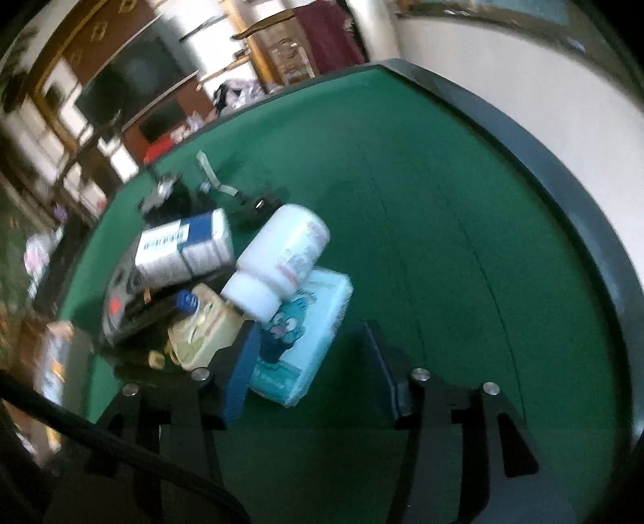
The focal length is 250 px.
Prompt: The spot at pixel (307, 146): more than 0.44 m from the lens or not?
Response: Nope.

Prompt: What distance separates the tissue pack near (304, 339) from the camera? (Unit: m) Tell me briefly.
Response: Roughly 0.120 m from the viewpoint.

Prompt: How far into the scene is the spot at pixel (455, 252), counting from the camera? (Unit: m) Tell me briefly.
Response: Roughly 0.125 m from the viewpoint.

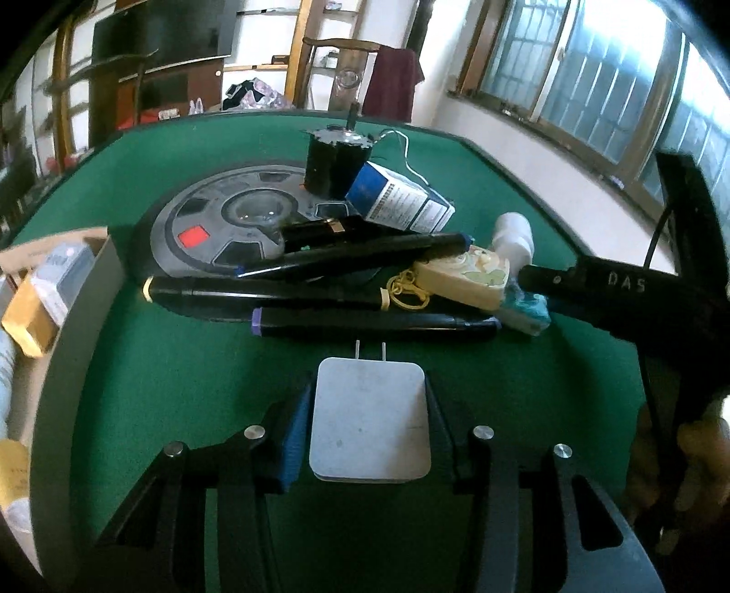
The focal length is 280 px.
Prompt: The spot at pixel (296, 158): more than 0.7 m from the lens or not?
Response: Nope.

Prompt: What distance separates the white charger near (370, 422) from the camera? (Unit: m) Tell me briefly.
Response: Roughly 0.096 m from the viewpoint.

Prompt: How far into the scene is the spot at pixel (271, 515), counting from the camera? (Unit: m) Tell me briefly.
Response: Roughly 0.081 m from the viewpoint.

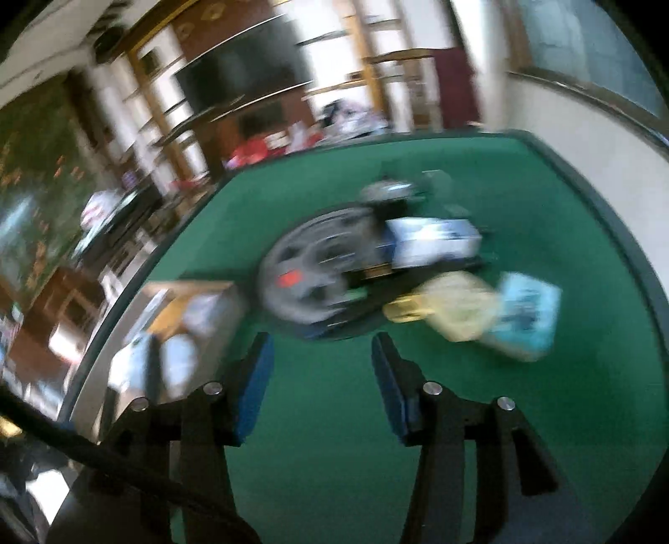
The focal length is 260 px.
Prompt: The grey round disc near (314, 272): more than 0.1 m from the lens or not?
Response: Yep.

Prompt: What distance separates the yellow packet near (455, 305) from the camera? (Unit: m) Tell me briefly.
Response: Roughly 0.170 m from the viewpoint.

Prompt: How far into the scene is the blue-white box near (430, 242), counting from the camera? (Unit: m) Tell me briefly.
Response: Roughly 0.197 m from the viewpoint.

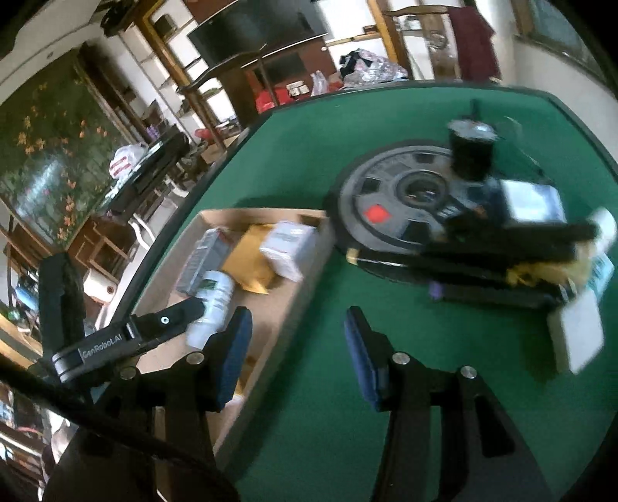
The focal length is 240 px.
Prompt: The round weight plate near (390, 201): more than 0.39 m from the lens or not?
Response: Nope.

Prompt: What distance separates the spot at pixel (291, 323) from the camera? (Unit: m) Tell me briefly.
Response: Roughly 0.175 m from the viewpoint.

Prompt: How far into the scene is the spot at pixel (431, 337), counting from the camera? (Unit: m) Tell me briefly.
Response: Roughly 0.139 m from the viewpoint.

